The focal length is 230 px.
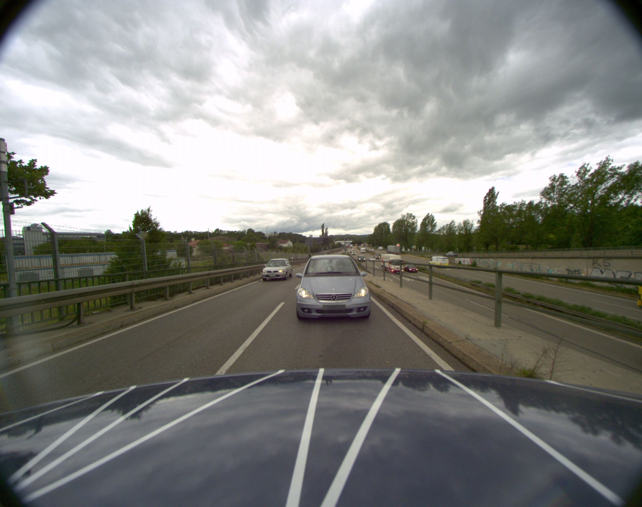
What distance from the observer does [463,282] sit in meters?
32.9

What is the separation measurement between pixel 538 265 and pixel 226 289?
47.4 meters

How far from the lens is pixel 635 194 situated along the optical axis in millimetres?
40890

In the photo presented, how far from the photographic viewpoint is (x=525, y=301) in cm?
2247

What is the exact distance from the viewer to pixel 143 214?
10.7 meters

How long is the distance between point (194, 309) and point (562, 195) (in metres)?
63.6

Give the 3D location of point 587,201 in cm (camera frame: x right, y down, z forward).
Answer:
(5192, -1068, 4411)

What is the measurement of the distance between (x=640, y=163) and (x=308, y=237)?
214 ft

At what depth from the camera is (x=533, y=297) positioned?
70.6 ft

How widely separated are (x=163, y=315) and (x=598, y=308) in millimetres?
33611

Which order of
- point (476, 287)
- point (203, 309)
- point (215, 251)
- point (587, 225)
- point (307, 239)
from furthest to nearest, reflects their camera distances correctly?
1. point (307, 239)
2. point (587, 225)
3. point (476, 287)
4. point (215, 251)
5. point (203, 309)

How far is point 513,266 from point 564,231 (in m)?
21.0

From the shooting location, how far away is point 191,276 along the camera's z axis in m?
10.1

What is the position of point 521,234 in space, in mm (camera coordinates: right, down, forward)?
(44762, -4929, 50614)

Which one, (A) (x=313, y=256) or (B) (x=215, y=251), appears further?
(A) (x=313, y=256)

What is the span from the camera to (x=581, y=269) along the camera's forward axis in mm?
30379

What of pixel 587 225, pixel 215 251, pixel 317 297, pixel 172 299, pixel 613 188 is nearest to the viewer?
pixel 317 297

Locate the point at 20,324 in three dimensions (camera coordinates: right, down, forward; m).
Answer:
(-5.15, 1.16, 3.85)

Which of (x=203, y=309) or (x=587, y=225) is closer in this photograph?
(x=203, y=309)

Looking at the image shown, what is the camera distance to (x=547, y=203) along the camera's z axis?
4876 centimetres

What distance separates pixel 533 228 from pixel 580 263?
32.8 m

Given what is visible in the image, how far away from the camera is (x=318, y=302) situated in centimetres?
492
